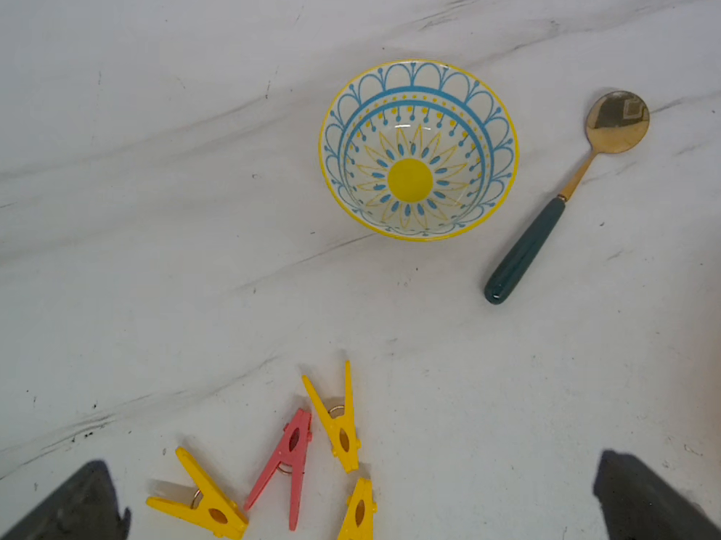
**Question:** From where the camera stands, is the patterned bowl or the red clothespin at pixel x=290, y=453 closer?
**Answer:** Should be the red clothespin.

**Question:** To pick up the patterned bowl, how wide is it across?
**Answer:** Approximately 119 mm.

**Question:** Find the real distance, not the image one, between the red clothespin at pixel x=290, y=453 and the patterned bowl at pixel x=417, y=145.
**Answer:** I get 201 mm.

